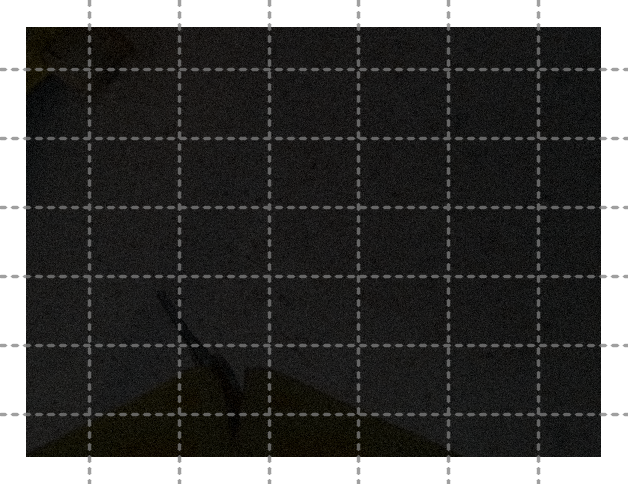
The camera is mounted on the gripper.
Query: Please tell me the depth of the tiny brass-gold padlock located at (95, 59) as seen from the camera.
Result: About 23.3cm.
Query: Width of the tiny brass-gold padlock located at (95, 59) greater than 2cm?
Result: yep
